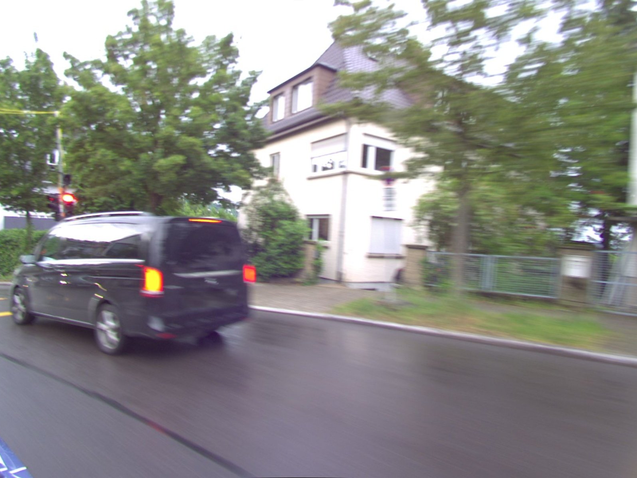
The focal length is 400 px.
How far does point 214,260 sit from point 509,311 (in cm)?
701

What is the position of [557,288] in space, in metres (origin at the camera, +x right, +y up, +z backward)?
(6.04, -1.23, -10.38)

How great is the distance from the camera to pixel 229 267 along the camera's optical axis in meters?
5.68

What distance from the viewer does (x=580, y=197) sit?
12448 mm

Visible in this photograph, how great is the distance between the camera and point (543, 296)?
9.95 meters

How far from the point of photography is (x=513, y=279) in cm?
1282

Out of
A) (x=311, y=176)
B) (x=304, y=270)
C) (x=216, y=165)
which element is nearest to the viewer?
(x=216, y=165)

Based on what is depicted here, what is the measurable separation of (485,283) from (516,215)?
2.23 m

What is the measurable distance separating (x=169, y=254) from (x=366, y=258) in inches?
433

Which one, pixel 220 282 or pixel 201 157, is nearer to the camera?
pixel 220 282

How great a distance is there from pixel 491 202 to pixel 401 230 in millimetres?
4487

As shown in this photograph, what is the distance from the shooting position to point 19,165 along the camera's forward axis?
14.7m

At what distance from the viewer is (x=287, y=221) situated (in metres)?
15.3

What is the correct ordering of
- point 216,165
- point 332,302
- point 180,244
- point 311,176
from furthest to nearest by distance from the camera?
point 311,176, point 216,165, point 332,302, point 180,244

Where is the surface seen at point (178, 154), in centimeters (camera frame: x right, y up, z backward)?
(-403, 236, -1126)

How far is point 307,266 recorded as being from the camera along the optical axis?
13.7m

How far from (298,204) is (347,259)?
4.08m

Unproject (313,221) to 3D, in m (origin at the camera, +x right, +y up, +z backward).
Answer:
(-0.20, 0.71, -16.71)

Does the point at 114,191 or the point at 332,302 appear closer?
the point at 332,302

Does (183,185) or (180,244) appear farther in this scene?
(183,185)

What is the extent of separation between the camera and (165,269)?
15.5 ft

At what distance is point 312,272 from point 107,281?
921 cm

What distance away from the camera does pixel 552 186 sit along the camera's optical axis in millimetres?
7199
